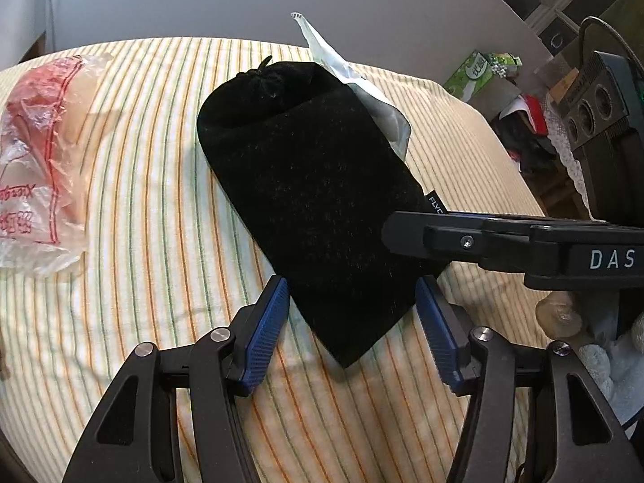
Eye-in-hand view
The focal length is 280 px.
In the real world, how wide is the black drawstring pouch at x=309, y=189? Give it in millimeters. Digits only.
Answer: 87
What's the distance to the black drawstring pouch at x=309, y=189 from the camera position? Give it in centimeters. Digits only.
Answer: 13.1
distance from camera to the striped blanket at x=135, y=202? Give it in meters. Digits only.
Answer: 0.109
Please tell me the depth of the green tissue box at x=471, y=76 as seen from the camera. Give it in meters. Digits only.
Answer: 0.702
